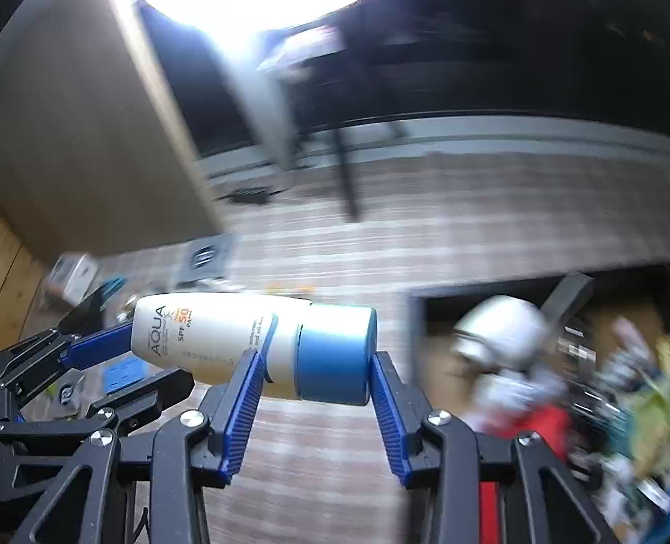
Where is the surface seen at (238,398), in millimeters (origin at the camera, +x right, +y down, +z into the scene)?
(-28, 37, 84)

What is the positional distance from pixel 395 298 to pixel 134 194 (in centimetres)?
34.0

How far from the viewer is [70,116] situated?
9.71 inches

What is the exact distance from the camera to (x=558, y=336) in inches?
9.20

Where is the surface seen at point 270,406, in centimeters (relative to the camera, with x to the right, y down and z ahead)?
(-5.8, 12.4, 26.7)

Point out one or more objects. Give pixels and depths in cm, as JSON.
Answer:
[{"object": "blue cap", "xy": [335, 353], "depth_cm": 11.2}, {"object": "dark container", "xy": [438, 304], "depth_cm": 24.2}]

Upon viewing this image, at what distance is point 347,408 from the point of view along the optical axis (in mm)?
253

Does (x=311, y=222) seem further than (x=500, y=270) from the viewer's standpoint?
Yes

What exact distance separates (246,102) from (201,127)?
12.0cm

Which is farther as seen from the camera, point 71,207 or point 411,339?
point 71,207

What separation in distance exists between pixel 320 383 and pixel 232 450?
0.050 metres

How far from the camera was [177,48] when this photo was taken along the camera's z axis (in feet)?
0.916

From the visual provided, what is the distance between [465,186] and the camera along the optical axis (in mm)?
352

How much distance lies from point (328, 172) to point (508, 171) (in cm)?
24.3

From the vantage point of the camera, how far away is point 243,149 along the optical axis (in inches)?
17.49

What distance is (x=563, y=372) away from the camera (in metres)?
0.216

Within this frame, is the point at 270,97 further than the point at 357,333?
Yes

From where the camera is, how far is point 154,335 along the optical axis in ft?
0.456
